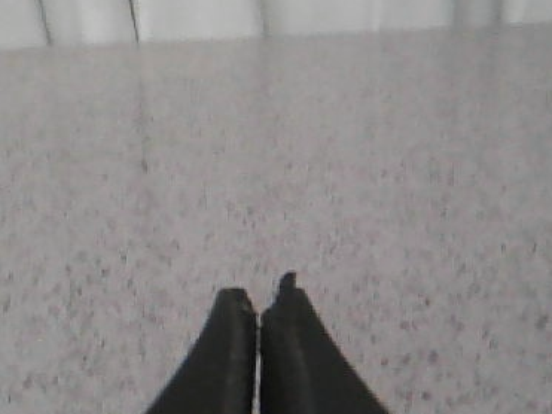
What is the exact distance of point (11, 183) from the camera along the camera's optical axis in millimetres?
368

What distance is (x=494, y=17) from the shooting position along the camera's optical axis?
609mm

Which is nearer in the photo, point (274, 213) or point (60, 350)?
point (60, 350)

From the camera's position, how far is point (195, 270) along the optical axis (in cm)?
29.3

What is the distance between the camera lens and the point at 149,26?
0.585 meters

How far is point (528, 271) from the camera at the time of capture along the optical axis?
0.285 metres

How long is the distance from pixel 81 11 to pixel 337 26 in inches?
8.32

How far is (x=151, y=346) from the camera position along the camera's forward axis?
253mm

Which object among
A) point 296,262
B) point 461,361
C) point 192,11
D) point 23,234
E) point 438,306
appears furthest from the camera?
point 192,11

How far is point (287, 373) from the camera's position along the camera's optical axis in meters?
0.089

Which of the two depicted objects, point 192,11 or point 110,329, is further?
point 192,11

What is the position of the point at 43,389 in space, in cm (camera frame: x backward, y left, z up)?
(-23.7, 7.3, -5.7)

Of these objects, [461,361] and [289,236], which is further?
[289,236]

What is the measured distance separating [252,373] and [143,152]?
0.319 m

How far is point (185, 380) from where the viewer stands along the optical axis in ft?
0.284

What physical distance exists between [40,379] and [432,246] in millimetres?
156

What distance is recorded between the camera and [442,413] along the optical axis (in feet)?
0.729

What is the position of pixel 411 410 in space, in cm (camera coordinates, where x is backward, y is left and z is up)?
(-22.4, -4.0, -5.9)

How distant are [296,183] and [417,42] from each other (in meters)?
0.255

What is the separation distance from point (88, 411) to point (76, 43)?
0.430 metres

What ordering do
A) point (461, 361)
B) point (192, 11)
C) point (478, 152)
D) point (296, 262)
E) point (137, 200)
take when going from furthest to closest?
point (192, 11)
point (478, 152)
point (137, 200)
point (296, 262)
point (461, 361)

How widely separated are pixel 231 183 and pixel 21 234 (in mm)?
99

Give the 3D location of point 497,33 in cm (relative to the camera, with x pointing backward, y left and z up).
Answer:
(-57.3, -17.5, 13.7)
